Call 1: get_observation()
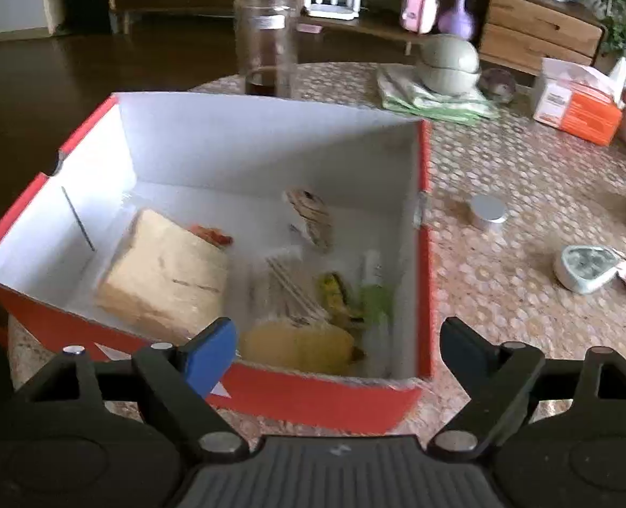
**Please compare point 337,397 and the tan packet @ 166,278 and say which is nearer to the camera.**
point 337,397

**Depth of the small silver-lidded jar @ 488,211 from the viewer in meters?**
0.36

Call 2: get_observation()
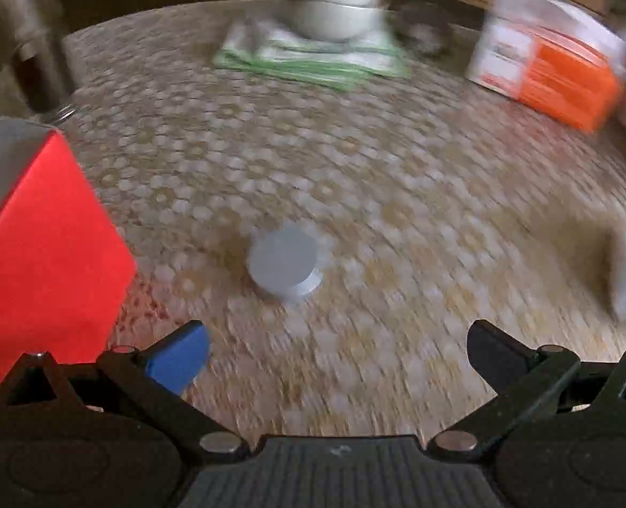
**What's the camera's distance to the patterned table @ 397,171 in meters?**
0.27

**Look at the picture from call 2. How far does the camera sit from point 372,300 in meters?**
0.22

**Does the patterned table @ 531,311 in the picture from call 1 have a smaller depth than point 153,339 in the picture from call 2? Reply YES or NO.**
NO

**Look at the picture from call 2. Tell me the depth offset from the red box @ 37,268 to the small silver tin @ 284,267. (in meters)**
0.08

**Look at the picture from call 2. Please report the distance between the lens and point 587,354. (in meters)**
0.20

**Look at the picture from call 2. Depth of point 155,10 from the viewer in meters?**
0.39

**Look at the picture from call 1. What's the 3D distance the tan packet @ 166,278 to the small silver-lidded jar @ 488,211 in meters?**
0.29

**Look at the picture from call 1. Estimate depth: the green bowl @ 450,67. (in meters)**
0.47

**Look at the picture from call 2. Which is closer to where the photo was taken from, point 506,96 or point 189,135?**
point 189,135

